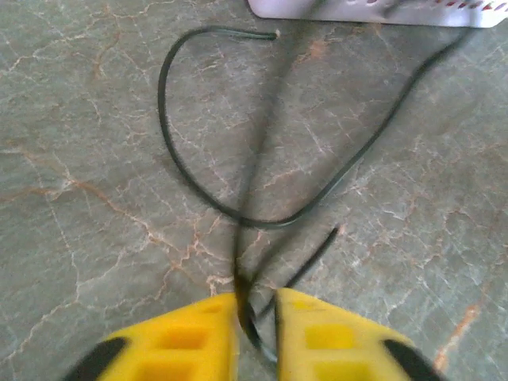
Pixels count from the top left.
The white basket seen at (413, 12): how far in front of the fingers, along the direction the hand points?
About 17.9 centimetres along the axis.
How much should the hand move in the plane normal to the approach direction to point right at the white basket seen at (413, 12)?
You'd move 10.9 centimetres right and 9.0 centimetres up.
